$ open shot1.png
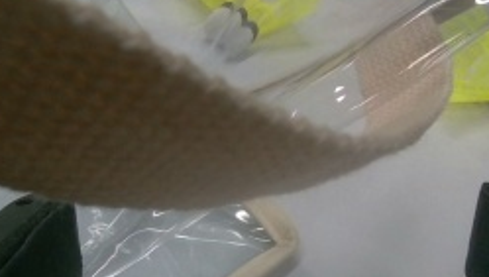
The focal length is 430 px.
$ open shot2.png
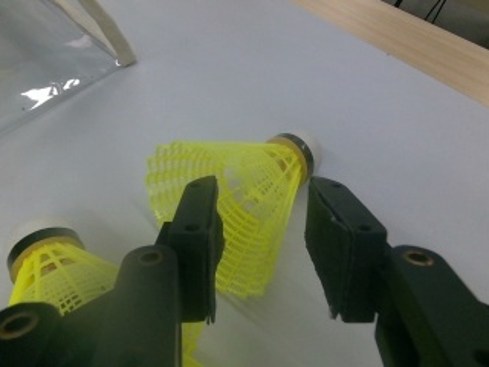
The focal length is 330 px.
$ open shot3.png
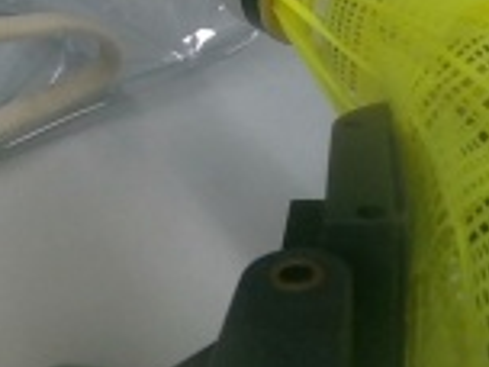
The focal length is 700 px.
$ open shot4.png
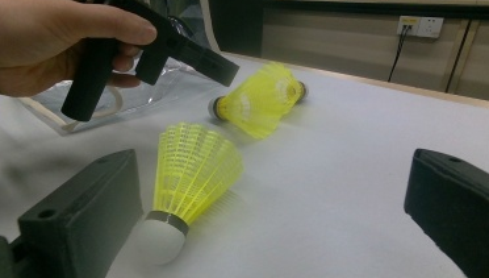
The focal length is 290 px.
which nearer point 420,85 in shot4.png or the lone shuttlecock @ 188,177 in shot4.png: the lone shuttlecock @ 188,177 in shot4.png
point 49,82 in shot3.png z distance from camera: 255 millimetres
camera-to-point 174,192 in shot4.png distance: 171 millimetres
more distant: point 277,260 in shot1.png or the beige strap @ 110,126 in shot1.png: point 277,260 in shot1.png
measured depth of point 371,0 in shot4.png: 1416 millimetres
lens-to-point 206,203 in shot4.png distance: 185 millimetres
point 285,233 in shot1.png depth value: 178 millimetres
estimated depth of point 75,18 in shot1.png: 33 millimetres
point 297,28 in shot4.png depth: 1753 millimetres
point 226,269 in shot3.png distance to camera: 215 millimetres
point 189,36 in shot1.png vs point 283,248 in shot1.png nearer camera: point 283,248 in shot1.png
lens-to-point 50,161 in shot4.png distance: 268 millimetres
